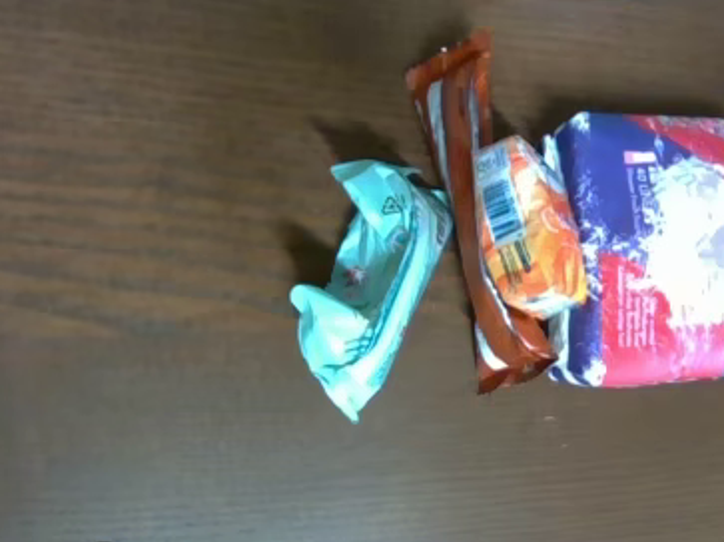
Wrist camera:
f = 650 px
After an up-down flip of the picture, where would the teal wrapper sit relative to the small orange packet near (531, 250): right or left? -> Left
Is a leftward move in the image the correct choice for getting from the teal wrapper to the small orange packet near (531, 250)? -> No
